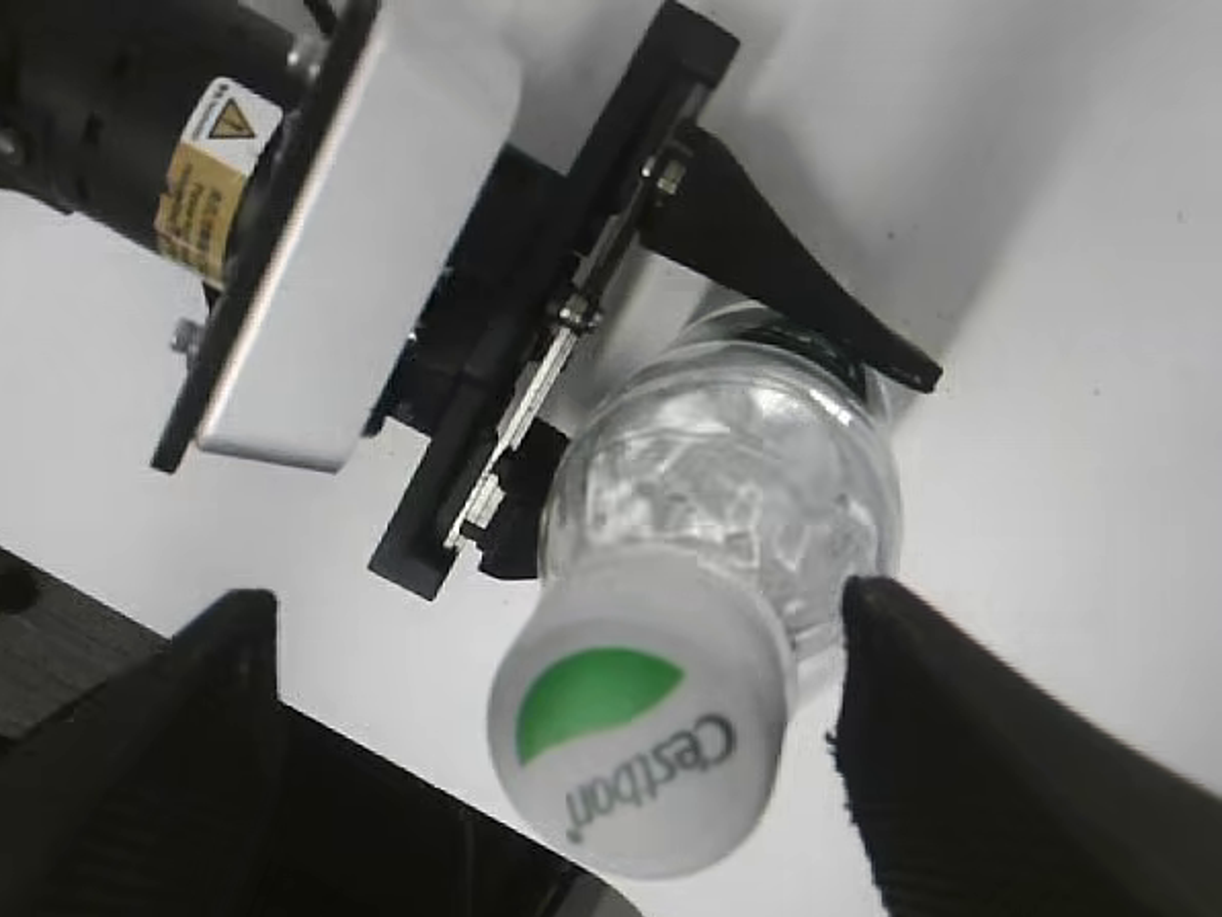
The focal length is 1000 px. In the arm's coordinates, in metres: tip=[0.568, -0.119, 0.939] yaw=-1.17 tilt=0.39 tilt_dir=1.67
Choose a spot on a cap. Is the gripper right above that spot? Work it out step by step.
Cap: pixel (628, 741)
Spot straight below the gripper: (561, 665)
Offset right in the image ≈ 0.014 m
Offset up in the image ≈ 0.005 m, after correcting for the viewing angle (in raw pixels, the point is below the landing spot)
Image right, in the arm's axes = (cos(yaw), sin(yaw)) = (cos(-1.17), sin(-1.17)) = (0.390, -0.921)
Image up, in the arm's axes = (-sin(yaw), cos(yaw)) = (0.921, 0.390)
Move = offset right × image right + offset up × image up = 0.014 × (0.390, -0.921) + 0.005 × (0.921, 0.390) = (0.010, -0.011) m
New position = tip + move = (0.568, -0.119) + (0.010, -0.011) = (0.578, -0.130) m
Length of the move = √(0.010² + (-0.011)²) = 0.015 m
Lined up (within 0.02 m)? 0.015 < 0.02, so yes
